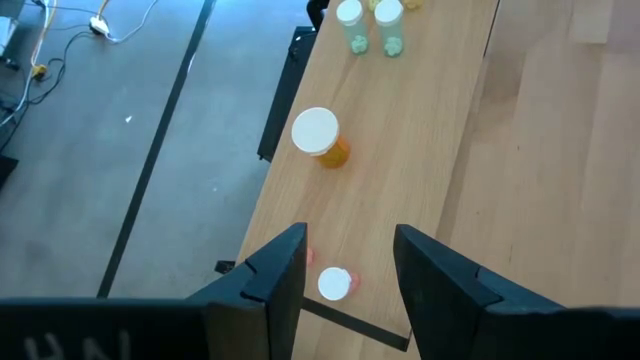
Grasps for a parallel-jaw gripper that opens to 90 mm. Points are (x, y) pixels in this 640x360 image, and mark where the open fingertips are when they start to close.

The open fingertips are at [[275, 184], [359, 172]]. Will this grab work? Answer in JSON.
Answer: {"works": false, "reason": "slips"}

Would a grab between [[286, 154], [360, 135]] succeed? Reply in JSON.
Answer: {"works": true}

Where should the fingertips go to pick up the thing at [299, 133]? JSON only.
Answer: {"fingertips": [[295, 159], [349, 122]]}

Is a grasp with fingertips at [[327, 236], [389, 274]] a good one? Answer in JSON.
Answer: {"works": false, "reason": "slips"}

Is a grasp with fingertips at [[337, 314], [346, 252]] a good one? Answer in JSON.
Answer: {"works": true}

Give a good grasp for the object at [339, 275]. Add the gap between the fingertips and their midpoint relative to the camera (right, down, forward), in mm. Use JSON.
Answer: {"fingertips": [[315, 282], [365, 283]], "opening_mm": 48, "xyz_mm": [16, 92, 299]}

